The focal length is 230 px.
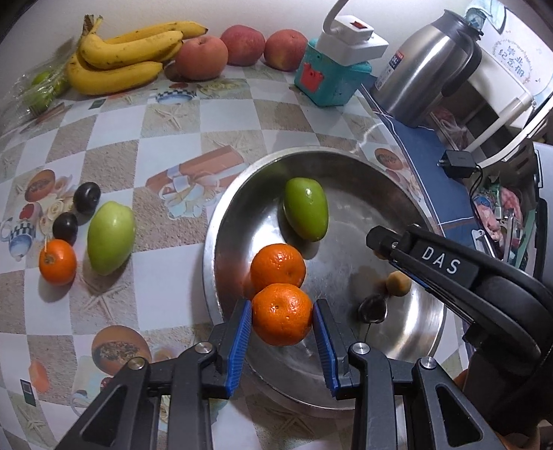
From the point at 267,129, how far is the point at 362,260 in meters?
0.171

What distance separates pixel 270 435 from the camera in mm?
120

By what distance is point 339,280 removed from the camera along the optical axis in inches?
7.52

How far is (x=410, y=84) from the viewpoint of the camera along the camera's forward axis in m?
0.306

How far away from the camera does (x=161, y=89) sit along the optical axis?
23.4cm

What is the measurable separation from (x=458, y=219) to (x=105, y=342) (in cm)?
47.6

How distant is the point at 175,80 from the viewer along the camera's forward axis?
0.818ft

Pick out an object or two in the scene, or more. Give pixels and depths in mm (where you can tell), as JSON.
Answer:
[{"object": "white lamp socket", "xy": [351, 46]}, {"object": "orange tangerine", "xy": [281, 314], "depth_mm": 108}, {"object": "green mango", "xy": [306, 208], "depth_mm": 175}, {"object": "steel bowl", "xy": [223, 220], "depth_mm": 153}, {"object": "steel kettle", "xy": [421, 74], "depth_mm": 280}, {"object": "small tan fruit", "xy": [398, 284], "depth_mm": 186}]

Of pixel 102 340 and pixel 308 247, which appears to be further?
pixel 308 247

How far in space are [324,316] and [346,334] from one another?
14 mm

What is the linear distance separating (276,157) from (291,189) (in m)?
0.031

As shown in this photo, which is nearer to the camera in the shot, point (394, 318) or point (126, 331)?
point (126, 331)

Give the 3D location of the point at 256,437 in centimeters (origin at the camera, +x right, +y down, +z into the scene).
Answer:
(-1.6, 15.8, 11.6)

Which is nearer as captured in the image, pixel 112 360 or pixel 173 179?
pixel 112 360

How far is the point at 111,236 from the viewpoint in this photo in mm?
125

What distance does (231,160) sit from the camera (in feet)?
0.697

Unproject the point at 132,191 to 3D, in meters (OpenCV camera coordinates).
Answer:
(-0.127, -0.032, 0.173)

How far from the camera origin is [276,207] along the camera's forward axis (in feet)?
0.666
